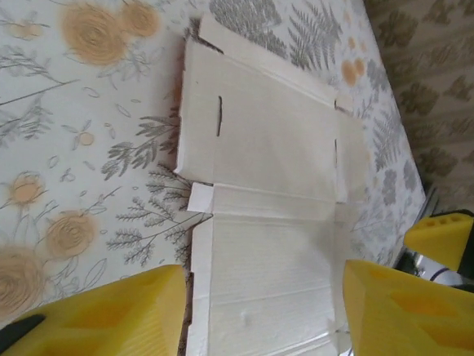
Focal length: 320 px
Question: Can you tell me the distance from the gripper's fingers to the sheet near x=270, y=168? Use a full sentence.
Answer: Measured at the fingertips, my distance to the sheet near x=270, y=168 is 0.249 m.

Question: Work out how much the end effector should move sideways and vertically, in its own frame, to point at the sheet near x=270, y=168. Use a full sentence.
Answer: In the gripper's frame, pointing the fingers straight at the sheet near x=270, y=168 calls for a shift of 0.012 m right and 0.085 m down.

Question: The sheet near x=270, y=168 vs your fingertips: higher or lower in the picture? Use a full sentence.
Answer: The sheet near x=270, y=168 is higher in the picture.

